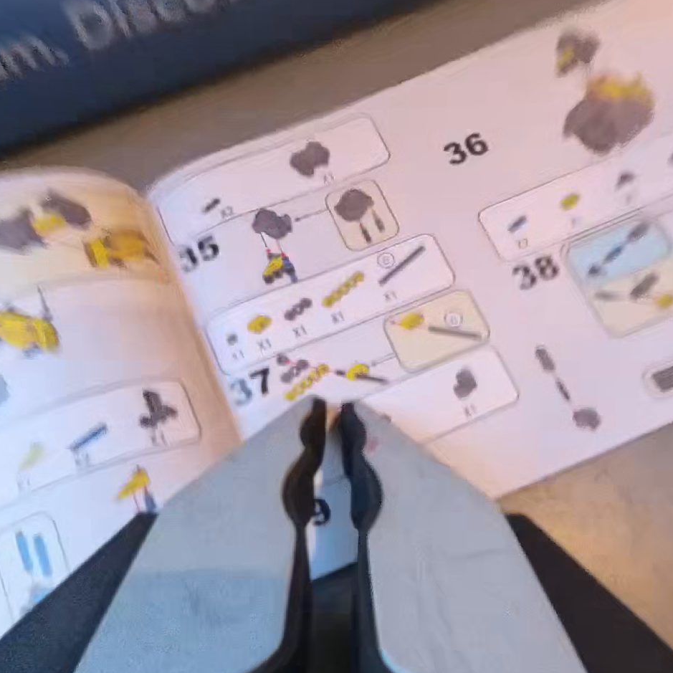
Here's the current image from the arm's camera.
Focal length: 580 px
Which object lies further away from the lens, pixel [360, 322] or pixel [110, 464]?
pixel [360, 322]
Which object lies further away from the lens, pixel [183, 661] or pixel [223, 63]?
pixel [223, 63]
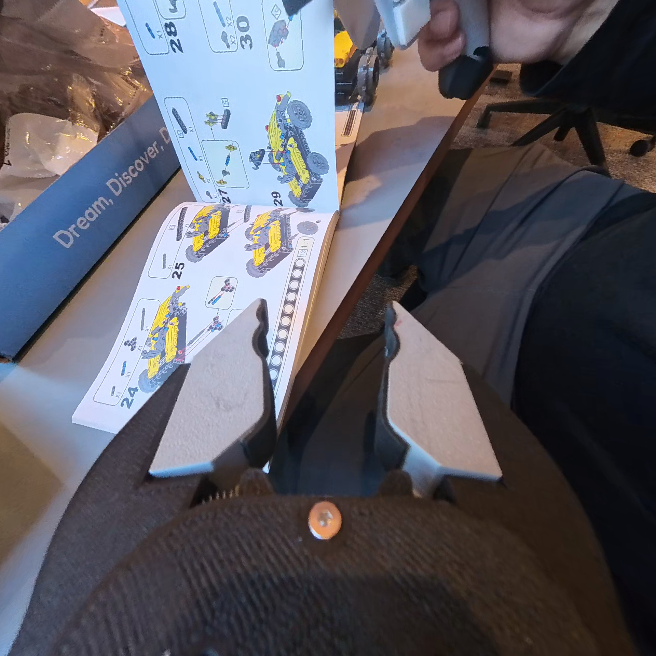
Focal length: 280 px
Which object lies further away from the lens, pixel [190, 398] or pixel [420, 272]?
pixel [420, 272]
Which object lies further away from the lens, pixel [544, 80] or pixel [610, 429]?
pixel [544, 80]
